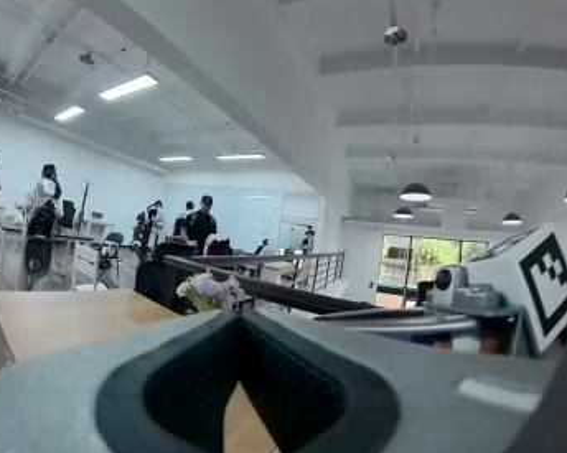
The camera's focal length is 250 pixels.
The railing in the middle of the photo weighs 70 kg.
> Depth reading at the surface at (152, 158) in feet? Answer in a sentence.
The range from the camera to the surface at (152, 158) is 19.6ft.
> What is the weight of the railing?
The railing weighs 70 kg.
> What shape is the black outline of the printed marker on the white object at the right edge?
A square, seen tilted
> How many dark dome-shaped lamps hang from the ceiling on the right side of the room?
There are three dark hanging lamps.
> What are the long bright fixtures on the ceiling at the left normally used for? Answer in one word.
Lighting
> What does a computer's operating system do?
It manages the computer's hardware and lets other programs run on it.
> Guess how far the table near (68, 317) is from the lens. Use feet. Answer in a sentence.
The distance from the camera to the table near (68, 317) comes out to 2.6ft.
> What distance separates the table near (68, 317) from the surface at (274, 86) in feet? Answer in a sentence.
The distance separating the table near (68, 317) and the surface at (274, 86) is roughly 7.9ft.
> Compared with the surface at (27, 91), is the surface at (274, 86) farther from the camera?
no
